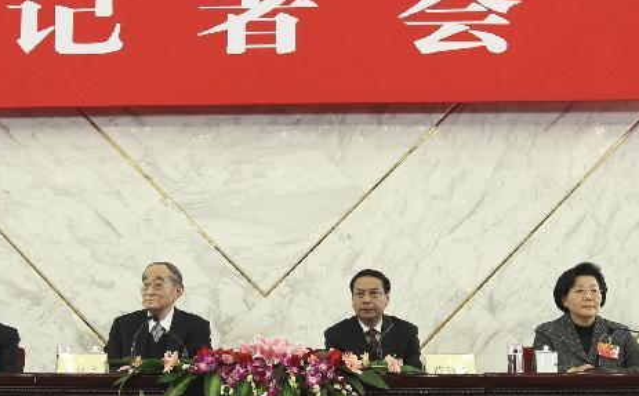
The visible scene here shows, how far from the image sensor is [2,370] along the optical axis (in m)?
4.30

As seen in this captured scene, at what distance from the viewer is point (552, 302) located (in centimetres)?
499

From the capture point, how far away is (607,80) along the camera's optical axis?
4965 millimetres

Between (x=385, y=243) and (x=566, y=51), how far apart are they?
119 cm

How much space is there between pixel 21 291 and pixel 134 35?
128 cm

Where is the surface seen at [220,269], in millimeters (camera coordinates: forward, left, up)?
(5010, 454, -327)

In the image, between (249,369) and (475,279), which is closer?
(249,369)

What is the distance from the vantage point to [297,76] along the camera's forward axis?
499cm

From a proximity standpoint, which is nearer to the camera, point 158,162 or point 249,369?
point 249,369

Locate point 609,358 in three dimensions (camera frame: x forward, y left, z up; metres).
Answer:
(3.84, -1.00, -0.55)

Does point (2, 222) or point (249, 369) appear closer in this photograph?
point (249, 369)

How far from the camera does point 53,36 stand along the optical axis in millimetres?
5001

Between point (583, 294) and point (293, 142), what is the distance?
160cm

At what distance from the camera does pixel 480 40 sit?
5.02 meters

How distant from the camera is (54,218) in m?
5.05

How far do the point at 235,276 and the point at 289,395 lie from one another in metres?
2.43

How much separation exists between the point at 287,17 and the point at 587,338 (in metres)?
1.97

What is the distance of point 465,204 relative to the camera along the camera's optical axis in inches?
201

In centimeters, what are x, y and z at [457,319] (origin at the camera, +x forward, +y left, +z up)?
(499, -62, -55)

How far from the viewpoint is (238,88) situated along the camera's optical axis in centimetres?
498

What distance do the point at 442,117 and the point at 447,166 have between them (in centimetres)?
23
